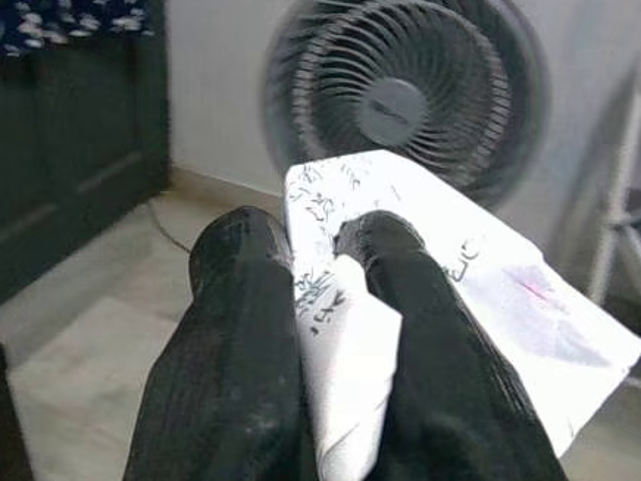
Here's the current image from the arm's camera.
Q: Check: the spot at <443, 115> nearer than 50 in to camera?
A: Yes.
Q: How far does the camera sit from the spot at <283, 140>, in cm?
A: Around 61.1 cm.
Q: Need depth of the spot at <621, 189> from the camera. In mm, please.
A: Around 1030 mm.
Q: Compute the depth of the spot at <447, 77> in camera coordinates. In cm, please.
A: Around 56.7 cm.
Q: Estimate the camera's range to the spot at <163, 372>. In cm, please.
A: Around 6.2 cm.
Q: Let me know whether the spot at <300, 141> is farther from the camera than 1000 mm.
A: No.
